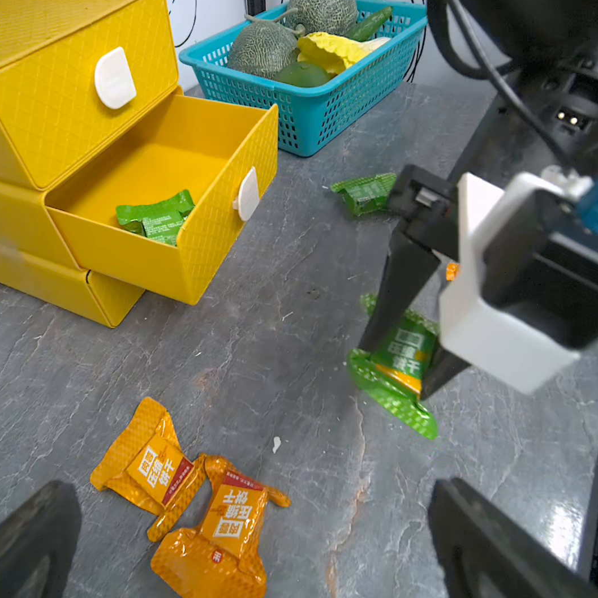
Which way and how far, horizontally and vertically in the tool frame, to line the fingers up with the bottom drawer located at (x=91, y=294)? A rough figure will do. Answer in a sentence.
Move 6 inches to the left and 3 inches down.

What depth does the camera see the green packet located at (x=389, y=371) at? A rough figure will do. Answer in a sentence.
It's 8 inches away.

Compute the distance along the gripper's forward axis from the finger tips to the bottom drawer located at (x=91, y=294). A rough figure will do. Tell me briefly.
9 inches more.

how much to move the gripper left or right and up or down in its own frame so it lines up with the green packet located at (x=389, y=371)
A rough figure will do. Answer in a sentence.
To center the green packet located at (x=389, y=371) on the tool axis, the gripper moves 3 inches to the right and 2 inches down.

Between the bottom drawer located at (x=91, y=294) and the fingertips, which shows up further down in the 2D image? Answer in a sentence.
In the 2D image, the fingertips appear further down.

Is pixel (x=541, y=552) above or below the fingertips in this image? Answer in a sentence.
In the image, pixel (x=541, y=552) is below the fingertips.

